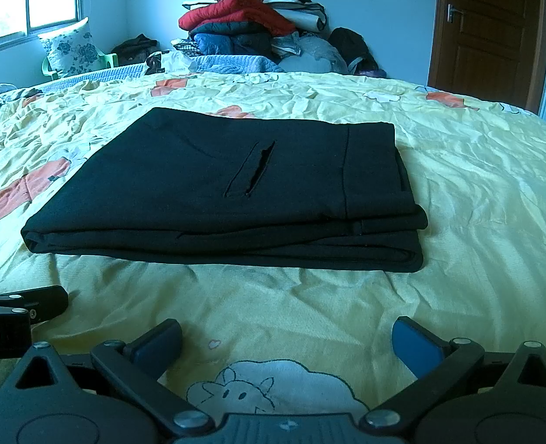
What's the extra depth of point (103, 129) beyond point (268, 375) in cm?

30.0

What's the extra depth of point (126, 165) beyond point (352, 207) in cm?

7.3

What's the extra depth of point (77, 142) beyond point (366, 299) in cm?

23.0

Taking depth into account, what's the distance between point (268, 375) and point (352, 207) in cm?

10.6

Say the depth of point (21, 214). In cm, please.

24.9

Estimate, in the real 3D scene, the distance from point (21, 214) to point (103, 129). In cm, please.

21.6

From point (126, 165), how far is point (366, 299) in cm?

21.9

